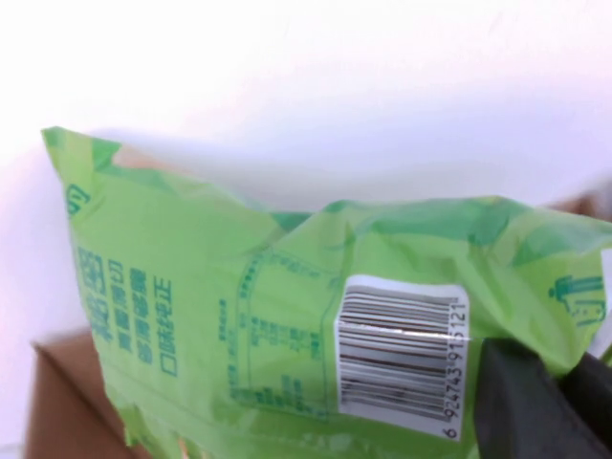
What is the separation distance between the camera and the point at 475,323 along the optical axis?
4.12 inches

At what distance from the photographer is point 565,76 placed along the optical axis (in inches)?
10.93

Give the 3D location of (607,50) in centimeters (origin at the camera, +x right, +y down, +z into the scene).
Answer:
(14.2, -8.7, 27.1)

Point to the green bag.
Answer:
[258,316]

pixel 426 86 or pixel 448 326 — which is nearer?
pixel 448 326

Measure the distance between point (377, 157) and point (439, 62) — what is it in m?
0.055

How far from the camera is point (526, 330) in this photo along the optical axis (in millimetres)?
101

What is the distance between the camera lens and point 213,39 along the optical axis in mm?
230

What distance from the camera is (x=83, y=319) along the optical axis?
0.341 metres

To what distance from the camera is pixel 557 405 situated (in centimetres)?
8.5

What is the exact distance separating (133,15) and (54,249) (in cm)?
13.6

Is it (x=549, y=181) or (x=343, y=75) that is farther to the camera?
(x=549, y=181)

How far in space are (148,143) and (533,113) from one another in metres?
0.187

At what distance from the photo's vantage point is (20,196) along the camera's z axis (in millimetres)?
270

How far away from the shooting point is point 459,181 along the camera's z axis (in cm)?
31.4

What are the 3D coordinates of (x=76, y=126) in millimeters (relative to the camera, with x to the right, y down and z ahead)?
(-95, -47, 245)

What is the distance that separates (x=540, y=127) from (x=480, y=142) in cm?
3.1

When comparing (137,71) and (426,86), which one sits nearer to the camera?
(137,71)
